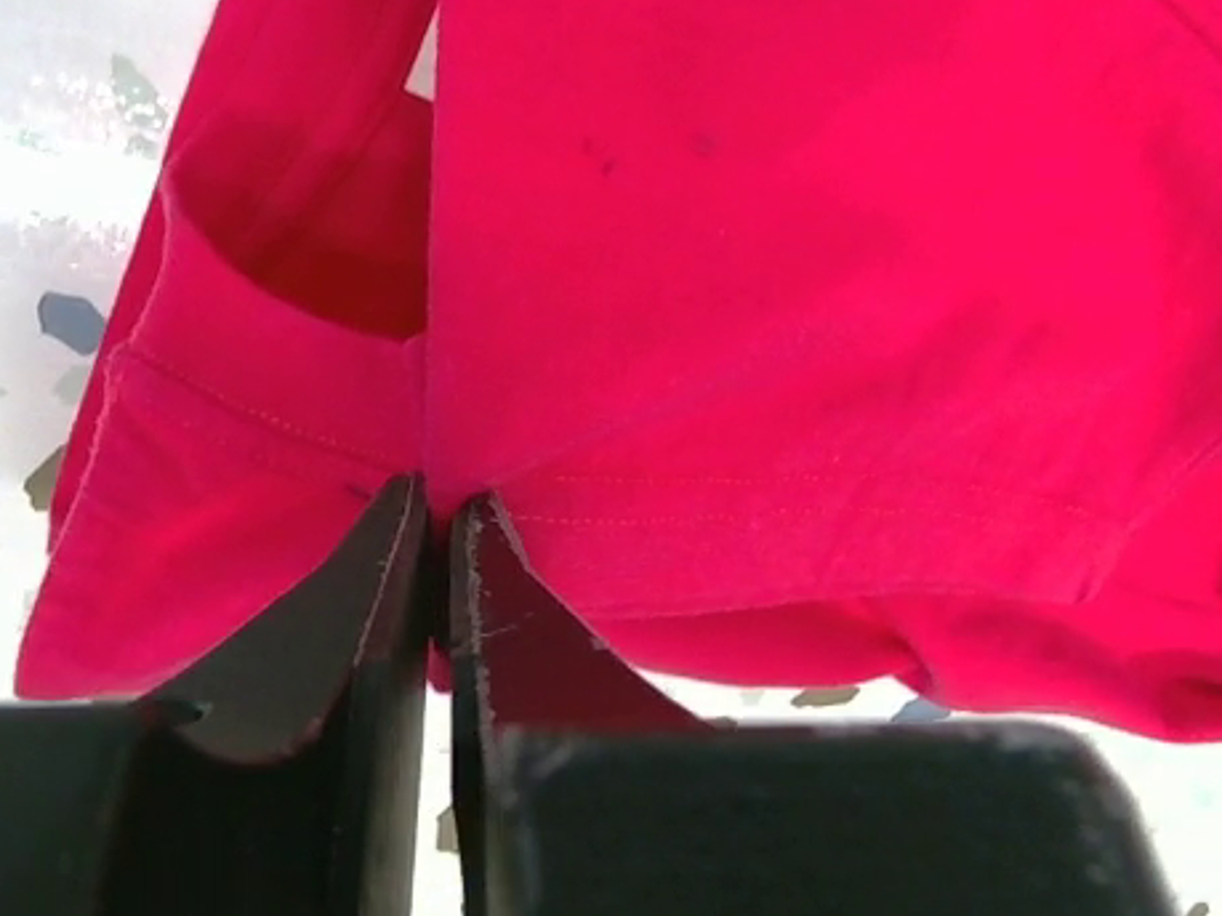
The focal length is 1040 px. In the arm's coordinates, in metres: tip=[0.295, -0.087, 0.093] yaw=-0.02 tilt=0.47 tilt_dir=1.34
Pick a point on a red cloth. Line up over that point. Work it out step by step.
Red cloth: pixel (863, 262)
Where the gripper would land: (421, 343)
Offset right in the picture ≈ 0.096 m
Offset up in the picture ≈ 0.008 m
Picture right, in the arm's axes = (cos(yaw), sin(yaw)) = (cos(-0.02), sin(-0.02)) = (1.000, -0.020)
Picture up, in the arm's axes = (-sin(yaw), cos(yaw)) = (0.020, 1.000)
Move = offset right · picture right + offset up · picture up = 0.096 · (1.000, -0.020) + 0.008 · (0.020, 1.000) = (0.096, 0.006) m
New position = tip + move = (0.295, -0.087) + (0.096, 0.006) = (0.391, -0.081) m
Length of the move = √(0.096² + 0.006²) = 0.096 m
Lined up already (within 0.02 m)? 0.096 ≥ 0.02, so no
